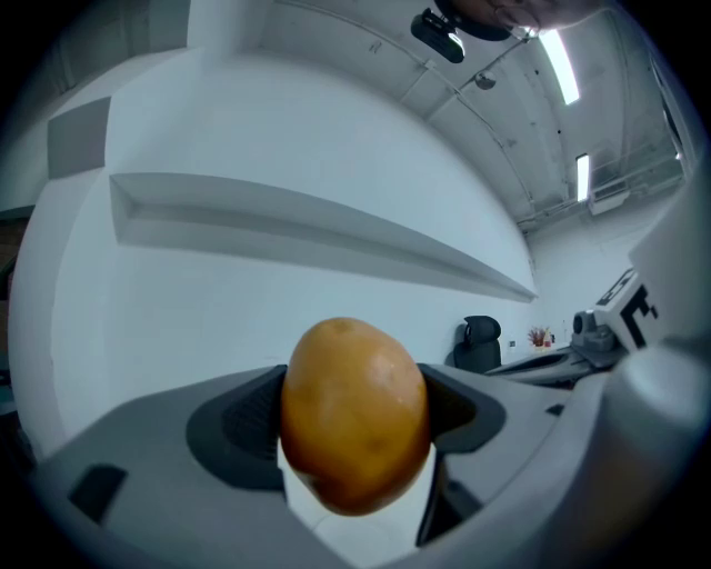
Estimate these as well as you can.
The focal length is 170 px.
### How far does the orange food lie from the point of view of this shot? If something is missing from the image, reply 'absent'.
0.062 m

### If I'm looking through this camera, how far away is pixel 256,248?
0.447 m

